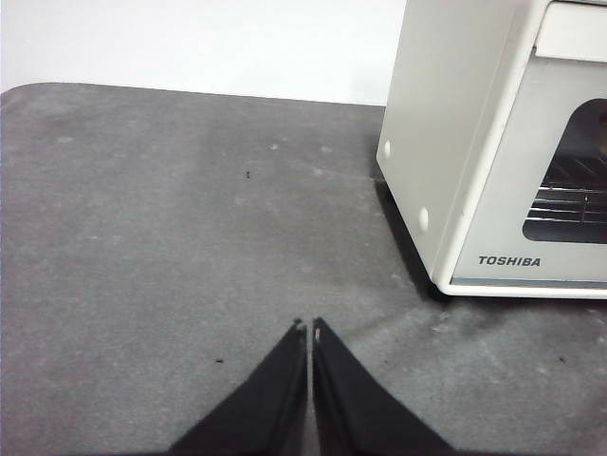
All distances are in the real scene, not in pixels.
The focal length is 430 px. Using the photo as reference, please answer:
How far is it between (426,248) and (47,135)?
17.40 inches

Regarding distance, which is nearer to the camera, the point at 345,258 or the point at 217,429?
the point at 217,429

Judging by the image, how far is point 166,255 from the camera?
1.089 feet

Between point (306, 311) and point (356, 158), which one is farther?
point (356, 158)

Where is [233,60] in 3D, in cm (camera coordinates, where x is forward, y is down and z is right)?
(65.6, -25.5, -11.7)

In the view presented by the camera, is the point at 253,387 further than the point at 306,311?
No

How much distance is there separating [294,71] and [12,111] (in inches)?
15.15

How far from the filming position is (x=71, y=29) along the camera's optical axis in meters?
0.616

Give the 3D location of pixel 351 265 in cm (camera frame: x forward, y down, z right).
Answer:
(34.2, 2.9, 3.2)

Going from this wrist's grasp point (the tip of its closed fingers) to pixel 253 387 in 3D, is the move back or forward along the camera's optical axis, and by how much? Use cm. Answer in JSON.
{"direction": "back", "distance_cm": 4.0}

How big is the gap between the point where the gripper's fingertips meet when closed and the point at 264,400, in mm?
45

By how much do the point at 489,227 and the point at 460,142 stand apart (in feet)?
0.176

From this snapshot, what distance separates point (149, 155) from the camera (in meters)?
0.475

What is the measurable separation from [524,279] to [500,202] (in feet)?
0.227

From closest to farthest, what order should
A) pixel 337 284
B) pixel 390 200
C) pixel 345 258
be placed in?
1. pixel 337 284
2. pixel 345 258
3. pixel 390 200

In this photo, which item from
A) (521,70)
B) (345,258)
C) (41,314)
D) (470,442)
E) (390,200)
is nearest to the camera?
(521,70)

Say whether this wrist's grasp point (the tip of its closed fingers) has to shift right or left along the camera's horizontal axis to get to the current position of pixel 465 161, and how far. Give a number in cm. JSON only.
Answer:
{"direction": "right", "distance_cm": 8.7}

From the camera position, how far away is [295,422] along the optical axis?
91 mm

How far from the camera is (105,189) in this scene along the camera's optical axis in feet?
1.329

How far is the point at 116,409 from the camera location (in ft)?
0.729

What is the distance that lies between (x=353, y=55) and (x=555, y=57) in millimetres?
502

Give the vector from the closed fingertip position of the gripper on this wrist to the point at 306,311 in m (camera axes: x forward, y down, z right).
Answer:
(0.172, 0.027, -0.004)

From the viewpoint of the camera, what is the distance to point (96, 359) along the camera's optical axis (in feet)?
0.810

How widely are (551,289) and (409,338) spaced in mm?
100

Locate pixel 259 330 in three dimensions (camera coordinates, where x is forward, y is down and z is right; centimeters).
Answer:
(27.7, 6.5, -3.3)

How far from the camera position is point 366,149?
1.791 ft

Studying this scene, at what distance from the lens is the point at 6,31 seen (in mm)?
610
